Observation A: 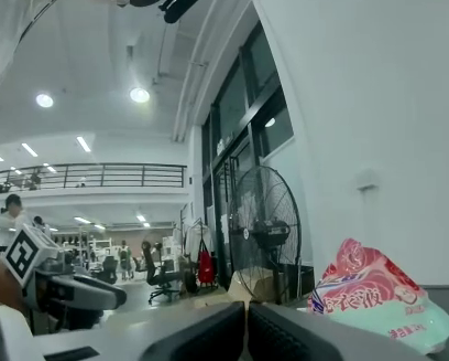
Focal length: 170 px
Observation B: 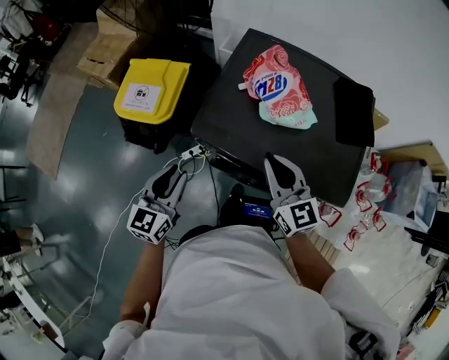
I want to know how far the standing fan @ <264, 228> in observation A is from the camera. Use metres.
0.90
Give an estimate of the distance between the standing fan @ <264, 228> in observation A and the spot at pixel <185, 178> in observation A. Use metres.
5.12
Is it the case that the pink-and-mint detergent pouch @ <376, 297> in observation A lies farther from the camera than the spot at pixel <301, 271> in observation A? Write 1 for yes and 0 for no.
0
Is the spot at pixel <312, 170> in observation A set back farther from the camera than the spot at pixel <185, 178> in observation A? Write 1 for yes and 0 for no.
0
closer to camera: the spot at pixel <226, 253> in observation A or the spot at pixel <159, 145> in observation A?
spot at pixel <226, 253> in observation A
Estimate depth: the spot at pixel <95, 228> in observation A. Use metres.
4.92
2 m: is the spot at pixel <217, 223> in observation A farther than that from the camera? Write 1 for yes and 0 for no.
1
